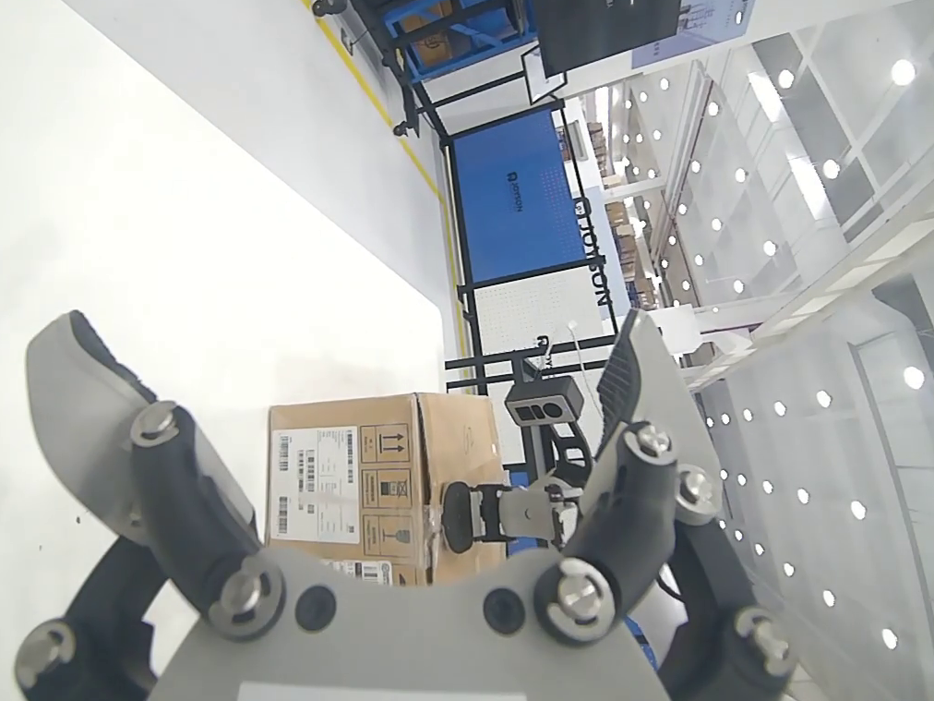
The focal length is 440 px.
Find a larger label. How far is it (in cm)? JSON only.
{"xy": [313, 463], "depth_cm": 40.6}
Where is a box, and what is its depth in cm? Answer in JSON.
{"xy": [362, 473], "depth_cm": 38.8}
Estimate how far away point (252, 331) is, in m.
0.447
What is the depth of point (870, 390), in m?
4.138
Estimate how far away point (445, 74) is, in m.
3.419
